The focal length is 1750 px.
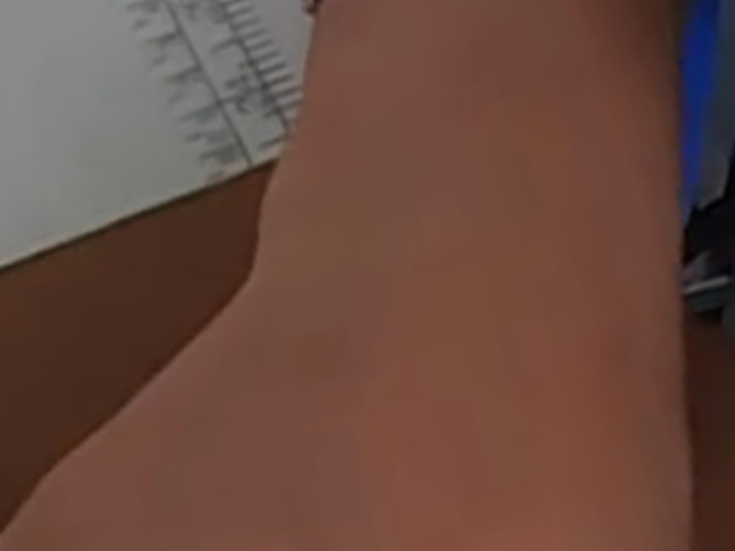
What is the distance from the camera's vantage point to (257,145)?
317 mm

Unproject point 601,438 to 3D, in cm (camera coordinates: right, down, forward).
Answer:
(2.9, 2.0, 22.2)

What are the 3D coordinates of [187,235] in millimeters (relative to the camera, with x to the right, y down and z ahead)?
(-32, -7, 308)

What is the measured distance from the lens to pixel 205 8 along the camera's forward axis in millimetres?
335

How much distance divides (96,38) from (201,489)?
0.466 ft

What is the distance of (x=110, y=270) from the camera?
30.4 cm

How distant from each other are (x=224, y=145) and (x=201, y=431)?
0.348 feet

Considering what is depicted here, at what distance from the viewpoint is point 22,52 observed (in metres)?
0.331

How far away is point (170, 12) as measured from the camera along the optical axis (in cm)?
33.3

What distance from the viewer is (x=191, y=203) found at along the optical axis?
1.018 feet

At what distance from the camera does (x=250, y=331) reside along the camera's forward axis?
0.231m

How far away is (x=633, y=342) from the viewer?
0.230 m

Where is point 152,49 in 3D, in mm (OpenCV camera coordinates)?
(-41, -43, 331)

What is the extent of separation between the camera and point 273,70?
0.327 metres

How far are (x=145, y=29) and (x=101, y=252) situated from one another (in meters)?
0.051
